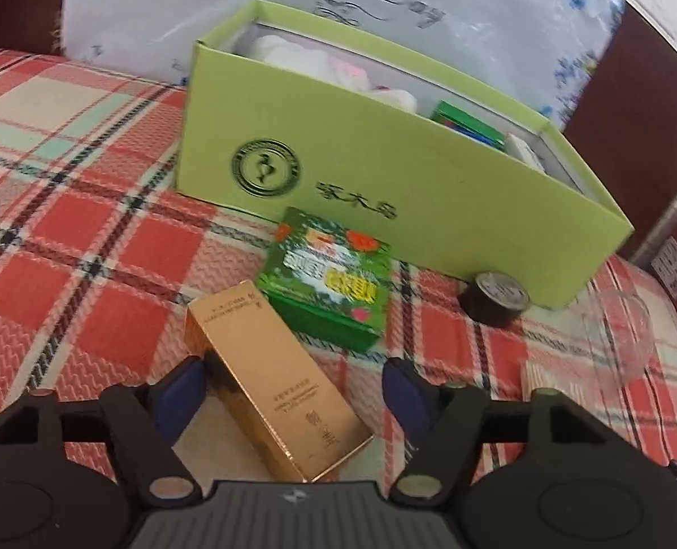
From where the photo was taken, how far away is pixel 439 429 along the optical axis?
0.271ft

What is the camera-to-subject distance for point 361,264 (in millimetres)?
206

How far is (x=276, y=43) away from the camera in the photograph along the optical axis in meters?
0.237

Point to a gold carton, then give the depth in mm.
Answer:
(278, 384), 135 mm

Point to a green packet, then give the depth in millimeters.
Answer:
[329,274], 193 millimeters

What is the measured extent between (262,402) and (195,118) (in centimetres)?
13.8

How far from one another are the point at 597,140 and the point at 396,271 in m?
0.288

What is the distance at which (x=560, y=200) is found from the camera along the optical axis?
212mm

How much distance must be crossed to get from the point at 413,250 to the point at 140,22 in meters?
0.299

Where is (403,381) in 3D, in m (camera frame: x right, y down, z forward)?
(0.020, 0.033, 0.125)

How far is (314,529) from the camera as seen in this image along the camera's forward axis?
52 mm

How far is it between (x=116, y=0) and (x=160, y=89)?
101 millimetres

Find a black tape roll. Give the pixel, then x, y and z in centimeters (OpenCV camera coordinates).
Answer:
[497, 298], at (9.4, 1.4, 23.5)

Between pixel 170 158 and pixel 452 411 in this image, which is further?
pixel 170 158

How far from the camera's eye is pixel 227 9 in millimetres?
286

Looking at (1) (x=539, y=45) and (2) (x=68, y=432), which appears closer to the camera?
(2) (x=68, y=432)

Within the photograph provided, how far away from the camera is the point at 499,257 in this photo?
0.806 feet

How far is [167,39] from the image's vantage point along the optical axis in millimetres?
301

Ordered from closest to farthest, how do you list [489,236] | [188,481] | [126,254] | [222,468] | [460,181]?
[188,481] < [222,468] < [126,254] < [460,181] < [489,236]

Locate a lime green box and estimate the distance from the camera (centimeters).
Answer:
[385, 175], 20.8 centimeters

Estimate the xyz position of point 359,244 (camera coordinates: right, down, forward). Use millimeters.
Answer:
(11, -16, 214)
